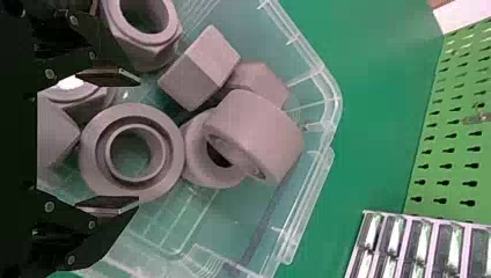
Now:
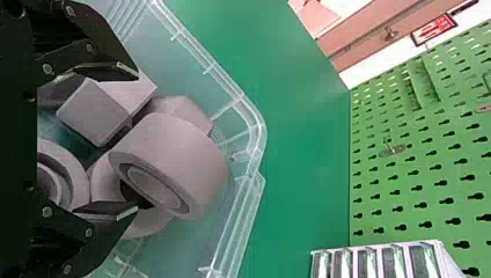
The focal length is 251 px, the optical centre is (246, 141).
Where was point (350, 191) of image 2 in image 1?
[417, 155]
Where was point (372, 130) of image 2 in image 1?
[461, 90]
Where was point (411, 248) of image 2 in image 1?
[474, 230]
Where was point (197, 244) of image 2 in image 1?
[269, 206]
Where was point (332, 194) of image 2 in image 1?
[396, 157]
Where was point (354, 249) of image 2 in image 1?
[409, 218]
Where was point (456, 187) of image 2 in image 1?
out of view
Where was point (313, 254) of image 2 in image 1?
[365, 213]
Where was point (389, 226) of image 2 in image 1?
[454, 199]
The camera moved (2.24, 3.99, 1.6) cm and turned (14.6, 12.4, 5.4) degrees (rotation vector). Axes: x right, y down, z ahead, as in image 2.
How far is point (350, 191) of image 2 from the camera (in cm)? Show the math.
Same point in image 1: (417, 155)
Lens distortion: small
Without the rotation = (417, 155) rotated by (-14.6, -12.4, -5.4) degrees = (355, 203)
Disparity in y = 203 - 191 = 12 px
Pixels from centre = 203 - 141 = 62 px
Depth = (focal length × move down - pixels from centre × move ahead) / disparity = (251 × 3.99 - 62 × 1.6) / 12 = (1001.49 - 99.2) / 12 = 902.29 / 12 = 75.2 cm
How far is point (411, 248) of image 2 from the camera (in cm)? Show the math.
Same point in image 1: (474, 230)
Lens distortion: small
Without the rotation = (474, 230) rotated by (-14.6, -12.4, -5.4) degrees = (417, 269)
Disparity in y = 269 - 248 = 21 px
Pixels from centre = 269 - 141 = 128 px
Depth = (focal length × move down - pixels from centre × move ahead) / disparity = (251 × 3.99 - 128 × 1.6) / 21 = (1001.49 - 204.8) / 21 = 796.69 / 21 = 37.9 cm
